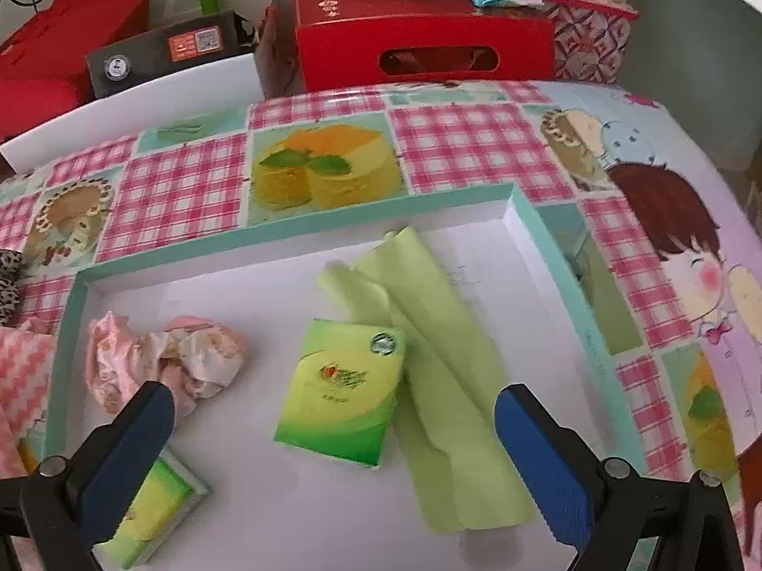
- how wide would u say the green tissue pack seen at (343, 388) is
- 1.8 inches
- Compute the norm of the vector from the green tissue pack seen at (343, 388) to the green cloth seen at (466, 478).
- 2.7 inches
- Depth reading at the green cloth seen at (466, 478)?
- 5.7 inches
